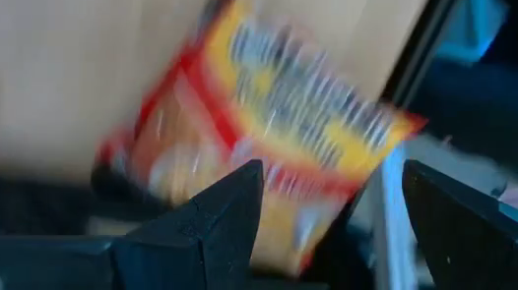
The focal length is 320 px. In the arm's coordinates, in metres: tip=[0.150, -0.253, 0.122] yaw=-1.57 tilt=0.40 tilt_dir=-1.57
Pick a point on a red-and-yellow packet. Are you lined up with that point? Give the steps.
Red-and-yellow packet: at (270, 123)
Spot straight below the gripper: (257, 97)
Offset right in the image ≈ 0.006 m
Offset up in the image ≈ -0.016 m
Image right, in the arm's axes = (cos(yaw), sin(yaw)) = (cos(-1.57), sin(-1.57)) = (0.001, -1.000)
Image up, in the arm's axes = (-sin(yaw), cos(yaw)) = (1.000, 0.001)
Move = offset right · image right + offset up · image up = 0.006 · (0.001, -1.000) + (-0.016) · (1.000, 0.001) = (-0.016, -0.006) m
Goal = tip + move = (0.150, -0.253) + (-0.016, -0.006) = (0.134, -0.259) m
Distance to move = √((-0.016)² + (-0.006)²) = 0.017 m
Lined up (within 0.02 m)? 0.017 < 0.02, so yes
